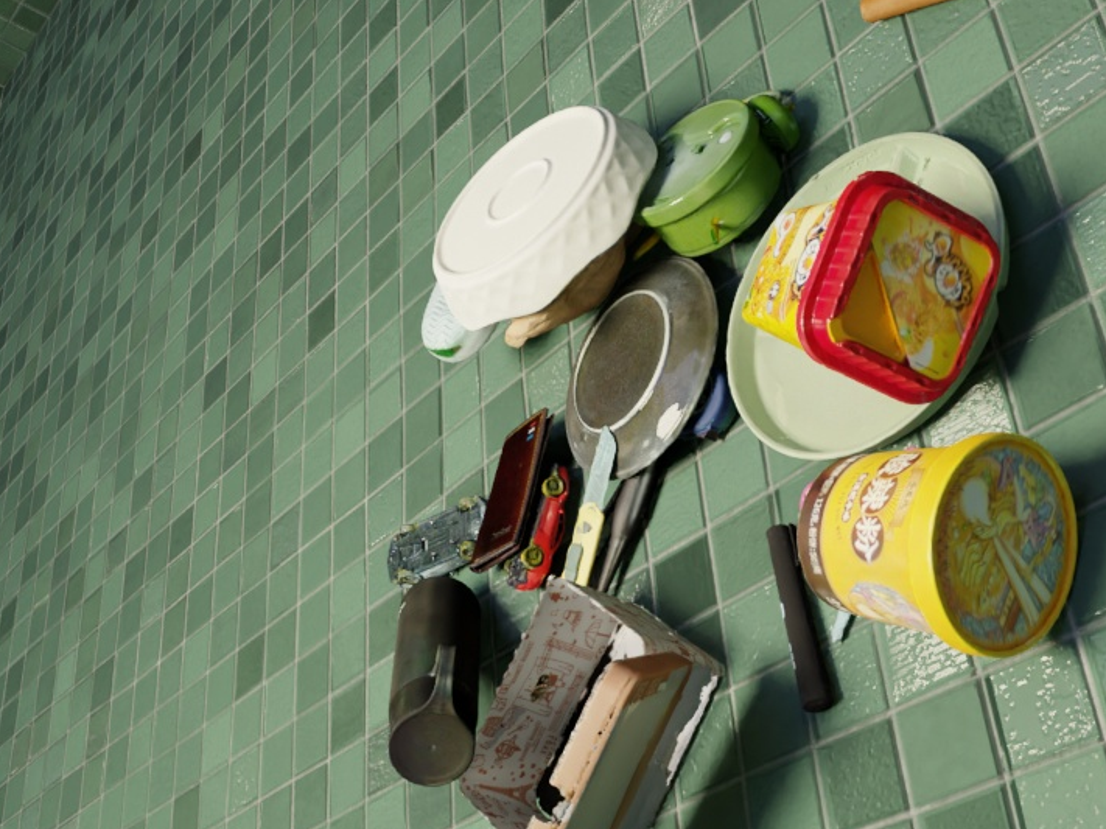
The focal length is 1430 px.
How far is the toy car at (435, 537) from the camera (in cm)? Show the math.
Edge pixels: (387, 566), (482, 519)
True span across the view ≈ 9.3 cm
Apparent span = √((482 − 387)² + (566 − 519)²) = 106 px
Depth = focal length × true span ÷ apparent span = 1430 × 9.3 ÷ 106 = 125.5 cm
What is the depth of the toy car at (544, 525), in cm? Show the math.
Edge pixels: (567, 468), (513, 589)
True span across the view ≈ 10.5 cm
Apparent span = √((567 − 513)² + (589 − 468)²) = 133 px
Depth = focal length × true span ÷ apparent span = 1430 × 10.5 ÷ 133 = 112.9 cm
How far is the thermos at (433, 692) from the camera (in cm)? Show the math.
Edge pixels: (440, 573), (432, 786)
True span across the view ≈ 16.0 cm
Apparent span = √((440 − 432)² + (786 − 573)²) = 213 px
Depth = focal length × true span ÷ apparent span = 1430 × 16.0 ÷ 213 = 107.4 cm
